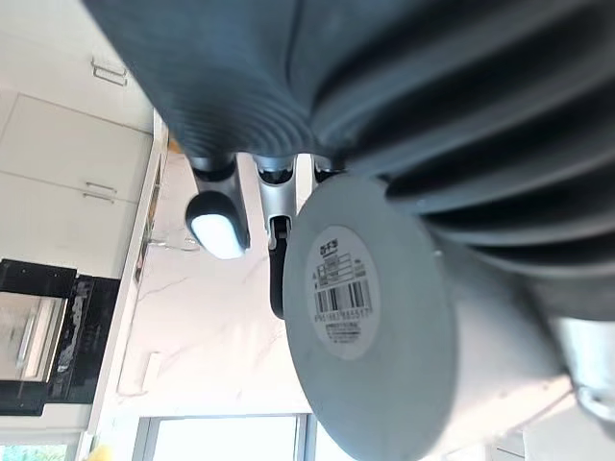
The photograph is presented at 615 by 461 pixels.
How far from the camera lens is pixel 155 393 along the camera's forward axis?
105.3cm

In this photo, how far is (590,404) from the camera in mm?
61

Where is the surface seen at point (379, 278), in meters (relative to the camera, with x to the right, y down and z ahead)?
(0.016, 0.010, 0.071)

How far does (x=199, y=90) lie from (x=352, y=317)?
66mm

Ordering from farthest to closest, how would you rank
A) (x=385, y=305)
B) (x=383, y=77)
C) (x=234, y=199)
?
1. (x=234, y=199)
2. (x=385, y=305)
3. (x=383, y=77)

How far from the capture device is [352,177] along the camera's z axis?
79 mm

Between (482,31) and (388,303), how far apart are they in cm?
5.3

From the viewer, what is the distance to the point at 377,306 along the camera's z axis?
0.072 metres

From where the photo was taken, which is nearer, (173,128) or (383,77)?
(383,77)

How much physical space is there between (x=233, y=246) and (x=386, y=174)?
7.6 cm

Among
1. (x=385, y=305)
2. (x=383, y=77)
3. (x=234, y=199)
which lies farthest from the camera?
(x=234, y=199)

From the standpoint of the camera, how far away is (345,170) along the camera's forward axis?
0.084m

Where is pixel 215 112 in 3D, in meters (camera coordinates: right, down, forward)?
(-0.023, -0.029, 0.068)

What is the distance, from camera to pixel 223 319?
1.188 m

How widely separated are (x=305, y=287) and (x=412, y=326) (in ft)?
0.154

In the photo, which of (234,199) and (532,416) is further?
(234,199)

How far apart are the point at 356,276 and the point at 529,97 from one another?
0.168 ft

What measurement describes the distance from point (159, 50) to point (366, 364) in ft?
0.270

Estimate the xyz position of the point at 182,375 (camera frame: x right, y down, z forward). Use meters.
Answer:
(-0.495, 0.510, 1.093)

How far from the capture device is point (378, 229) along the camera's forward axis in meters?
0.070

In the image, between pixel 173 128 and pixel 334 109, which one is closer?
pixel 334 109

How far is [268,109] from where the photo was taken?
6.5cm

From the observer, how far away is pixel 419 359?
61 millimetres
